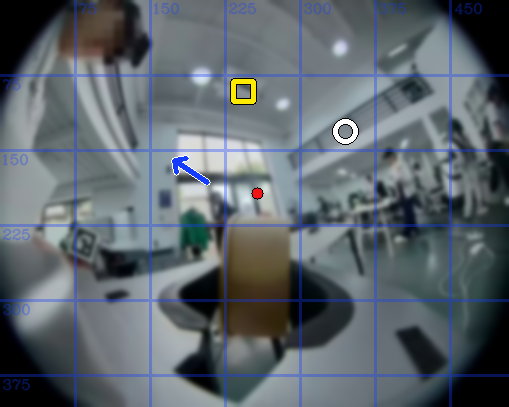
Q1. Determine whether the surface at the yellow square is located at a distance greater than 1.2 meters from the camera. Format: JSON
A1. {"result": true}

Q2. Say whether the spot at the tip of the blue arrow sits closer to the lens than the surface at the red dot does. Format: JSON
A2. {"result": true}

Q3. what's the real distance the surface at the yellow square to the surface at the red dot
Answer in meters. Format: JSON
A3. {"result_m": 3.49}

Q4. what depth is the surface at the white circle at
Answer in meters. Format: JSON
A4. {"result_m": 3.08}

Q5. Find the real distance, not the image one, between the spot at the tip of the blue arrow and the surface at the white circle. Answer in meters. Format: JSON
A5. {"result_m": 5.32}

